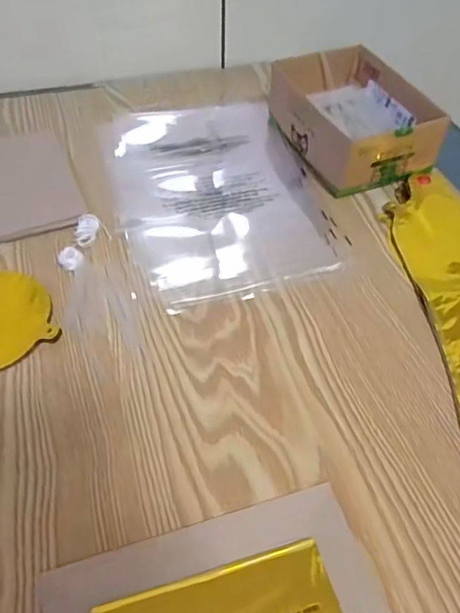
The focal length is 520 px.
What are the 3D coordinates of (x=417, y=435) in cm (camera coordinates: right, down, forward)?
(13.8, 9.5, 38.5)

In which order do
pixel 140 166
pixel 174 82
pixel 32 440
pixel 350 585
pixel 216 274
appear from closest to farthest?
pixel 350 585, pixel 32 440, pixel 216 274, pixel 140 166, pixel 174 82

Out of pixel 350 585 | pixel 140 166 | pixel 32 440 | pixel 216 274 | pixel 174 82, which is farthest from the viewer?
pixel 174 82

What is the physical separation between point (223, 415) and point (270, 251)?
0.185 metres

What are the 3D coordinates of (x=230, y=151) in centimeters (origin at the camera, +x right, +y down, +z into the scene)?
(0.0, -18.5, 61.3)

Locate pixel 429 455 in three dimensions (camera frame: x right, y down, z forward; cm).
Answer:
(14.3, 10.7, 37.5)

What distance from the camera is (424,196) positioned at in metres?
0.554

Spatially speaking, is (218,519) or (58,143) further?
(58,143)

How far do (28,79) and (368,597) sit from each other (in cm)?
75.1

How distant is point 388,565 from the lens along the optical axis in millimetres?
327

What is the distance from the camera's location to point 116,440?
0.378 meters

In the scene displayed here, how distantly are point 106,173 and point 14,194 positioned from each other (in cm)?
10.2

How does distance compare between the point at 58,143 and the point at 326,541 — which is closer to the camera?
the point at 326,541

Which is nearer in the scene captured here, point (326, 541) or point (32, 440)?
point (326, 541)

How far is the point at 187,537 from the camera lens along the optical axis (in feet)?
1.099

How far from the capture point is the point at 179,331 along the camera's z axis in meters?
0.443

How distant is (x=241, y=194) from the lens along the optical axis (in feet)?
1.860

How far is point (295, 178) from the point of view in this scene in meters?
0.581

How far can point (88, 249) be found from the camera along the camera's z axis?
19.70 inches

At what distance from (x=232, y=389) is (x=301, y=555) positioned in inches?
5.11

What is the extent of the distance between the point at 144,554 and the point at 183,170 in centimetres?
40.7

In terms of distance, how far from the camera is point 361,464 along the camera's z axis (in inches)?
14.54

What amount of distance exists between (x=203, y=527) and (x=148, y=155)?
424 millimetres
